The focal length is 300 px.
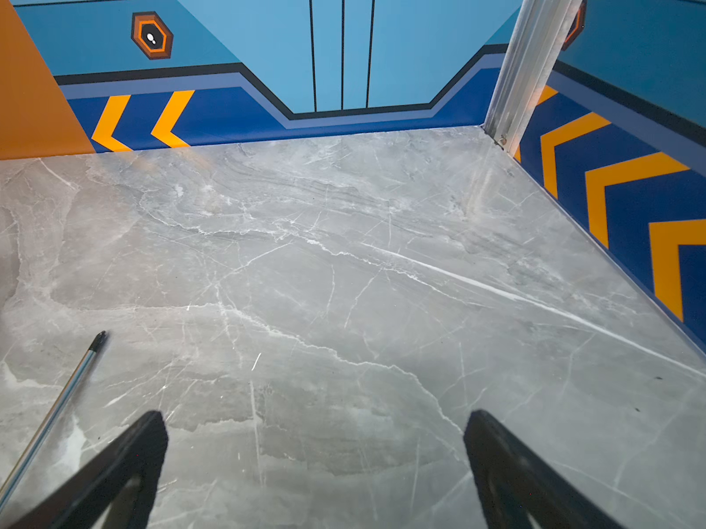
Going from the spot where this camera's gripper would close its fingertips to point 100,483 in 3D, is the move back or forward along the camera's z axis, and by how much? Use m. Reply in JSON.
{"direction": "back", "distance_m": 0.035}

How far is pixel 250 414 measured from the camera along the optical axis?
171 millimetres

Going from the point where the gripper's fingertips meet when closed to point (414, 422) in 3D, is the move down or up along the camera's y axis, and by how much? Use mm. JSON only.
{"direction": "down", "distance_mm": 35}

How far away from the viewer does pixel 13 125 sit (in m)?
0.35

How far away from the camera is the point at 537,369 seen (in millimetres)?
201

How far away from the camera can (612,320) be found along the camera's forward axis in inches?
8.96

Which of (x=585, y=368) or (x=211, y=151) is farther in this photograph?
(x=211, y=151)

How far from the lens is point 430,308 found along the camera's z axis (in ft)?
0.74

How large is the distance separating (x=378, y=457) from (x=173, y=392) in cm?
12.7

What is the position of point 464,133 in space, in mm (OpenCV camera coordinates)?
(145, -163, 407)

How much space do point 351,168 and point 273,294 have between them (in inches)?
7.25

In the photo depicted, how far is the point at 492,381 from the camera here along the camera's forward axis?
0.19 metres

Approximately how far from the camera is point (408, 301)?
22.9 centimetres

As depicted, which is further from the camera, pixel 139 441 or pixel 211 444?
pixel 211 444

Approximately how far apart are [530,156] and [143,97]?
0.53 m

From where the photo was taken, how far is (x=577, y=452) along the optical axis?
0.565 ft

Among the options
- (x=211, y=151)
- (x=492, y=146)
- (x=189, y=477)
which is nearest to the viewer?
(x=189, y=477)

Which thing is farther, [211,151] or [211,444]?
[211,151]

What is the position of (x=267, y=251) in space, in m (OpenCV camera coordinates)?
(-0.077, -0.011, 0.255)

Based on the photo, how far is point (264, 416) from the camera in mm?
171

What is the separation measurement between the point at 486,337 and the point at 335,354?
0.337ft

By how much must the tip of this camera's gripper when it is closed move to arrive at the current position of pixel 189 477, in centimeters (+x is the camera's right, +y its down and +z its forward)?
(-7.4, 5.6, 5.4)

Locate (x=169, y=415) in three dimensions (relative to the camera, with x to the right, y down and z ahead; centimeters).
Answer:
(-10.9, 8.4, 16.7)

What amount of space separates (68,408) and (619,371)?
33.7cm

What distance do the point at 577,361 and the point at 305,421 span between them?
0.573ft

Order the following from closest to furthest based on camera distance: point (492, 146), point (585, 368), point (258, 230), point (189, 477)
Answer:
point (189, 477) < point (585, 368) < point (258, 230) < point (492, 146)

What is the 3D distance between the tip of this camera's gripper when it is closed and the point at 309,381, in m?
0.09
